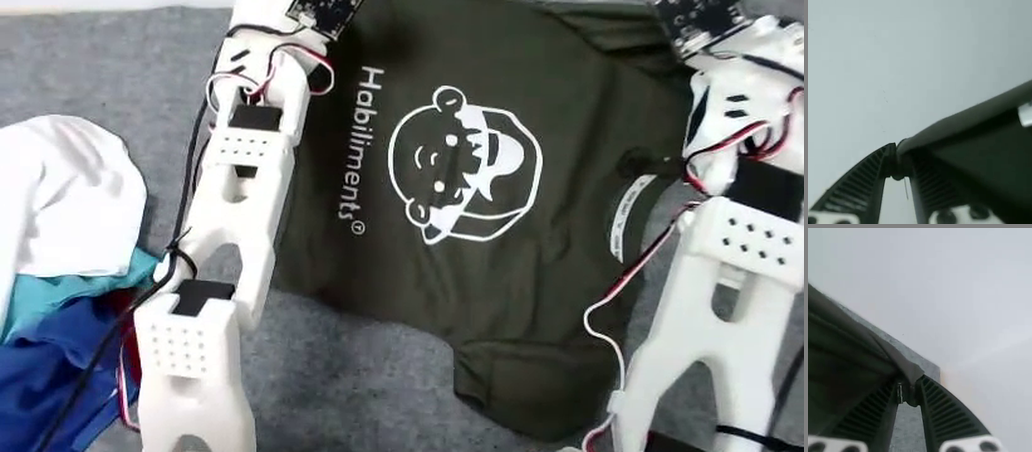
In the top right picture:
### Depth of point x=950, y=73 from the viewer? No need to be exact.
28 cm

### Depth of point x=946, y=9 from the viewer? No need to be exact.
25 cm

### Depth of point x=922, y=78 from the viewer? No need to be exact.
27 cm

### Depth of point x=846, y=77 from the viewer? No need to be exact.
26 cm

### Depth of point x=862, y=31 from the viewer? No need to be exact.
25 cm

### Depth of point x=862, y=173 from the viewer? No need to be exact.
10 cm

